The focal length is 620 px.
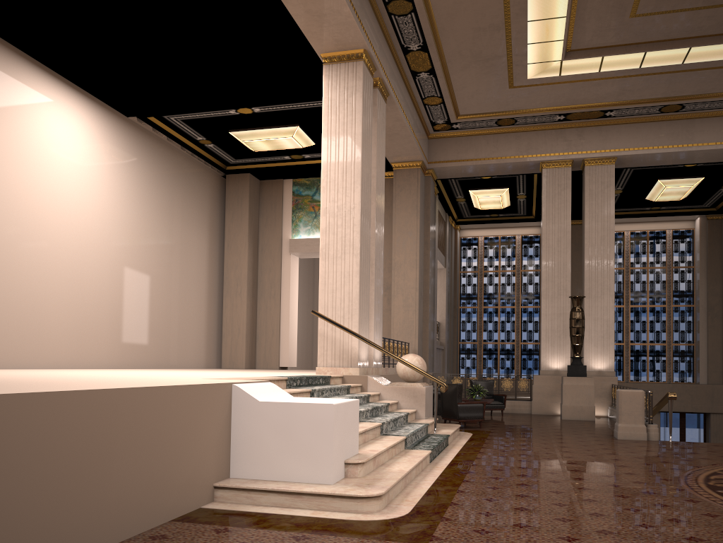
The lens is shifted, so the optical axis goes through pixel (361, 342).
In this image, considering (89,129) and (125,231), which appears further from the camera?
(125,231)

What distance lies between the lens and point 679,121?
48.7ft

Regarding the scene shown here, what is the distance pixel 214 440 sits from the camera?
5.09 meters

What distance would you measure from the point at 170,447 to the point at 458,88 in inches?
468

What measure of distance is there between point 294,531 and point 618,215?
20.3m

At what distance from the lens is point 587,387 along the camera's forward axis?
13792 millimetres

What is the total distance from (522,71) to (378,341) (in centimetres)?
654

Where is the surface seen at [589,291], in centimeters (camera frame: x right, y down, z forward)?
(564, -127, 1537)

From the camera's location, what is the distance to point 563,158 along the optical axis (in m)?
15.5

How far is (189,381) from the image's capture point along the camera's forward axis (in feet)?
18.0

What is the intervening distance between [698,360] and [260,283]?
1478 cm

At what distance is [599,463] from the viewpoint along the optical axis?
752 cm

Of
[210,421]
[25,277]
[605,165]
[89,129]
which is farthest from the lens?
[605,165]

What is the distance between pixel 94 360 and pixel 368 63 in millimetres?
7675

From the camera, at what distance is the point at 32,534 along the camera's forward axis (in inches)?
127

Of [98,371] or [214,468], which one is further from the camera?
[98,371]

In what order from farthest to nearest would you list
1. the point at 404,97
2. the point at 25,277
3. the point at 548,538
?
the point at 404,97 → the point at 25,277 → the point at 548,538

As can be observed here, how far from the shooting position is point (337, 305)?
1027 cm

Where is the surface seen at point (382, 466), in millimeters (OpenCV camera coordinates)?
(203, 1207, 6066)

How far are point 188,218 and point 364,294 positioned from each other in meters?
7.26

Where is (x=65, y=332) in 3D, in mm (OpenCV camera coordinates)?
(-5514, -192, 11581)

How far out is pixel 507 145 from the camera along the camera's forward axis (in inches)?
624

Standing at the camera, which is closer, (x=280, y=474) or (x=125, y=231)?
(x=280, y=474)
